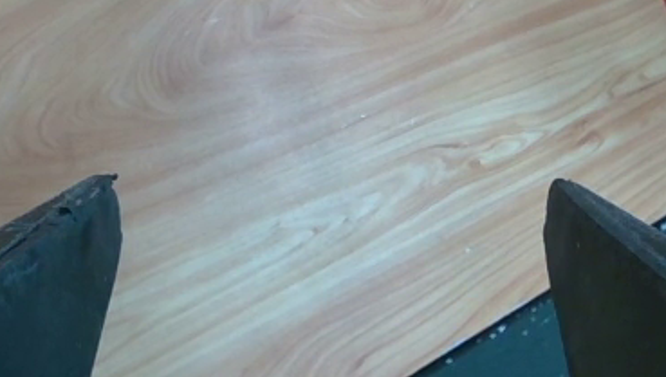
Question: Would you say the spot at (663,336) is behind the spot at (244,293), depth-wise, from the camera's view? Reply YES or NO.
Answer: NO

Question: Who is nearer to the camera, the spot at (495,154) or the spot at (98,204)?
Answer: The spot at (98,204) is closer.

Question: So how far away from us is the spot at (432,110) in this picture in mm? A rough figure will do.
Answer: Roughly 370 mm.

